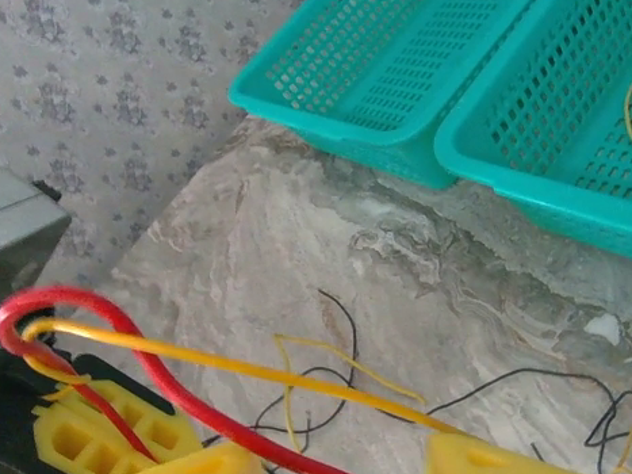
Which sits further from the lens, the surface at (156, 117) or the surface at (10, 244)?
the surface at (156, 117)

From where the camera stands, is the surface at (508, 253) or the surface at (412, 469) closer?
the surface at (412, 469)

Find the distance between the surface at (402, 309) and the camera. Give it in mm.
406 millimeters

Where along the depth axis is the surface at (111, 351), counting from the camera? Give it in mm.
567 millimeters

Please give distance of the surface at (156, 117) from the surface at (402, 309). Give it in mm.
458 millimeters

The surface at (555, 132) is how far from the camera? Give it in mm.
386 millimeters

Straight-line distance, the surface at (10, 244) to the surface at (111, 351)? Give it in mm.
472 millimeters

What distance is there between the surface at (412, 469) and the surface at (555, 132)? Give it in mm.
261 millimeters

